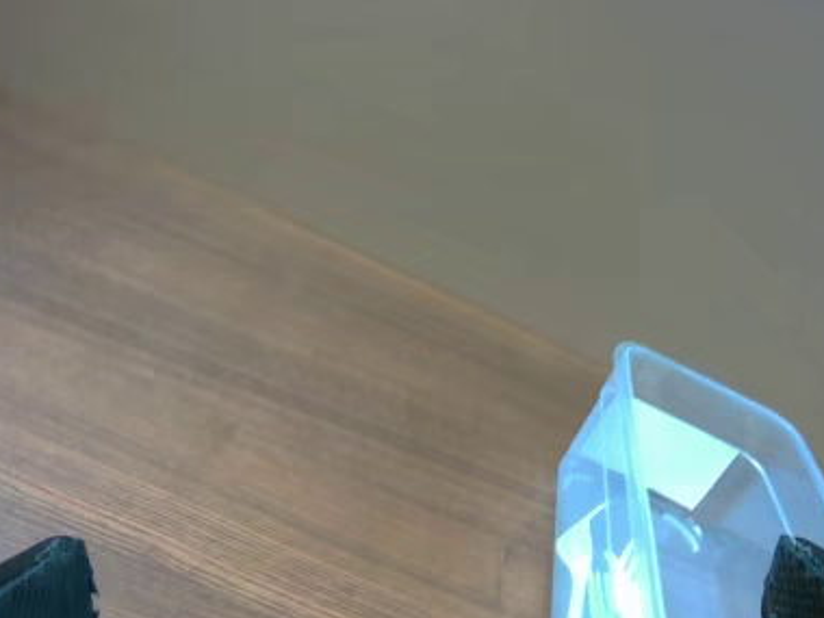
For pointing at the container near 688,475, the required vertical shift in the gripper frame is down.
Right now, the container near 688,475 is 0.432 m from the gripper tips.
